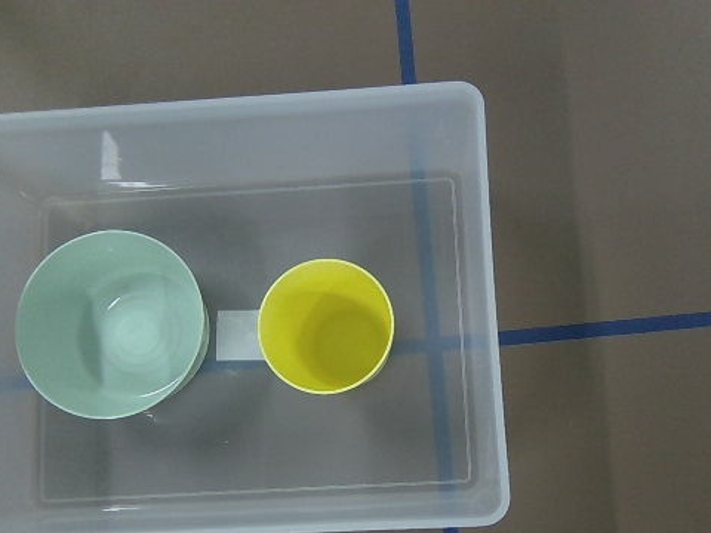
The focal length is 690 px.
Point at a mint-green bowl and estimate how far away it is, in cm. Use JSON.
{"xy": [113, 326], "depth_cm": 47.9}
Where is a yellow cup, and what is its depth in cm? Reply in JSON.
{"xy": [326, 317], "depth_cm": 46.8}
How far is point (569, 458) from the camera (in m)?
0.45
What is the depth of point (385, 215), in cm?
48.1
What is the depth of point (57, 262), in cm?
44.2
